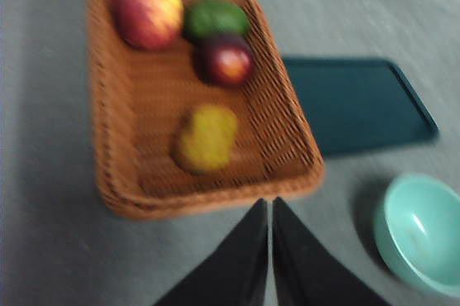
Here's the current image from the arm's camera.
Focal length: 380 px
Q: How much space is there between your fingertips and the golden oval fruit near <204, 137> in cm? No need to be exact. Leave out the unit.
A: 22
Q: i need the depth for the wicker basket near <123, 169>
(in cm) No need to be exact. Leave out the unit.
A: 31
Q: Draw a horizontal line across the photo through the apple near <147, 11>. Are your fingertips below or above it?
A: below
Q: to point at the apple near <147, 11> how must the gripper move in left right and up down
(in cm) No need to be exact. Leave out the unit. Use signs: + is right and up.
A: [-13, +4]
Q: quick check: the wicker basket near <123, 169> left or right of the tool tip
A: left
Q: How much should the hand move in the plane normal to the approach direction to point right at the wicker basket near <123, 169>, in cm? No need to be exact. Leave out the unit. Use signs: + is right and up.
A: [-12, -8]
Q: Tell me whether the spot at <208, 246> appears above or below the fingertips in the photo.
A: below
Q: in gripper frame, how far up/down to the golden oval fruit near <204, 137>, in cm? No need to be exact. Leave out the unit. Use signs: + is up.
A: -6
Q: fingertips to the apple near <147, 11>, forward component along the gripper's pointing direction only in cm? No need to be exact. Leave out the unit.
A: 29
